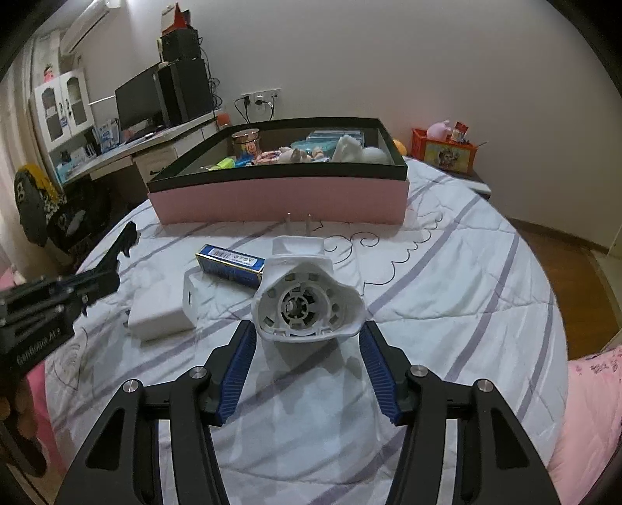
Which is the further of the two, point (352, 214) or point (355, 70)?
point (355, 70)

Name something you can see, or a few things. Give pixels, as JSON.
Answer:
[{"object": "plug adapter", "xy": [306, 299]}]

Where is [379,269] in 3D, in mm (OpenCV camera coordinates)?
(53, 2, 169)

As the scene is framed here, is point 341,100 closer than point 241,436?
No

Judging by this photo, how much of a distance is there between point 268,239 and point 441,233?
0.156 meters

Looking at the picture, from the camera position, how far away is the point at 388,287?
15.6 cm

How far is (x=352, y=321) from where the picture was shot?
11.2 cm

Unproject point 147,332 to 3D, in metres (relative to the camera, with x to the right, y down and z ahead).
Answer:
(-0.109, 0.046, 0.135)

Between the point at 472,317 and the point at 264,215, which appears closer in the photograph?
the point at 472,317

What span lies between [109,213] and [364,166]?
1.963 meters

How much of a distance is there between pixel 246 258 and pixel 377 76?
1.274 meters

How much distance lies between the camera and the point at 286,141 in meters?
0.371

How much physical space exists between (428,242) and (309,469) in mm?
185

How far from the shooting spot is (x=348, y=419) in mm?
100

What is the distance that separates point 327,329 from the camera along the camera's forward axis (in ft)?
0.384

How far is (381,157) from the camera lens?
0.769 feet

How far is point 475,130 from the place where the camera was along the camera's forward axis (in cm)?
93.7

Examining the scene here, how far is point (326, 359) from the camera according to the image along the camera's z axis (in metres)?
0.126
